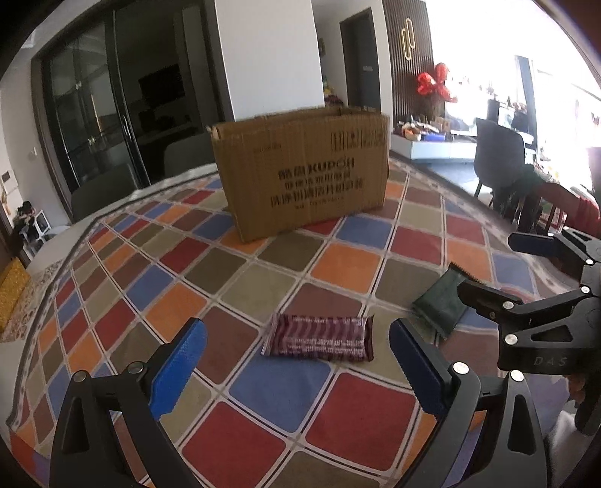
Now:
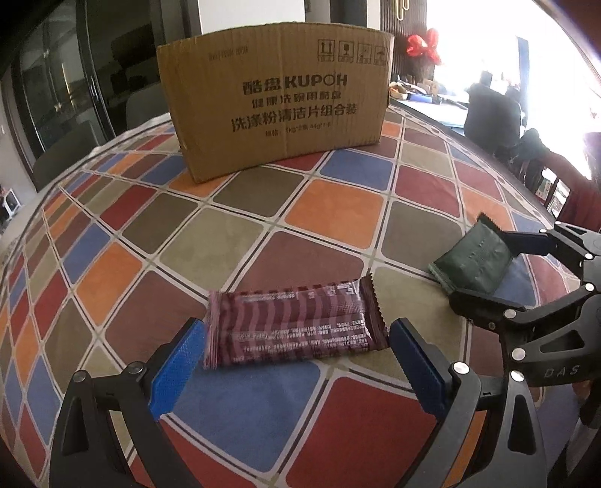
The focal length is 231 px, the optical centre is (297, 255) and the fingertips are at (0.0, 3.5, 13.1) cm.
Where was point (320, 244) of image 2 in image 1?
[333, 292]
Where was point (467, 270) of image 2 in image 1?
[437, 306]
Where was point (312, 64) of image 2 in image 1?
[328, 153]
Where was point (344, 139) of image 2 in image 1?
[354, 207]
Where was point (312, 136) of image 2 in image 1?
[329, 206]
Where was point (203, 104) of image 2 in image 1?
[250, 186]
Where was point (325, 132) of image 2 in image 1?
[339, 203]
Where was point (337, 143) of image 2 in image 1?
[349, 210]
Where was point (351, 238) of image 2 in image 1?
[354, 287]
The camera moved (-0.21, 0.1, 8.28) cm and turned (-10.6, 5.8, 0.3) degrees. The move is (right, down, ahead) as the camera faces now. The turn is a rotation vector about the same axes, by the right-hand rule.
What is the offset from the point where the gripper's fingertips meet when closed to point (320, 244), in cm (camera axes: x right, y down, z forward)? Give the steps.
Match in image 1: (333, 292)
Lens distortion: too large to triangulate
Estimated depth ≈ 16.1 cm
Right of the camera = (x - centre x) · depth / focal length = (320 - 297) · 16.1 / 231 = 1.6 cm
Down from the camera = (y - centre y) · depth / focal length = (244 - 255) · 16.1 / 231 = -0.8 cm
Offset = (right, down, depth) - fingertips = (1.6, -0.8, 16.1) - (0.0, 3.5, 13.1) = (1.6, -4.3, 3.0) cm
Is that point where the fingertips would close? no
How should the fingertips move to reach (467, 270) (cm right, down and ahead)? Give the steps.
Match in image 1: (437, 306)
Lens distortion: too large to triangulate
Estimated depth ≈ 12.8 cm
Right of the camera ≈ 11.7 cm
Down from the camera ≈ 1.1 cm
Offset = (right, down, depth) - fingertips = (11.7, 1.1, 12.8) - (0.0, 3.5, 13.1) = (11.7, -2.4, -0.3) cm
Is that point where the fingertips would close? no
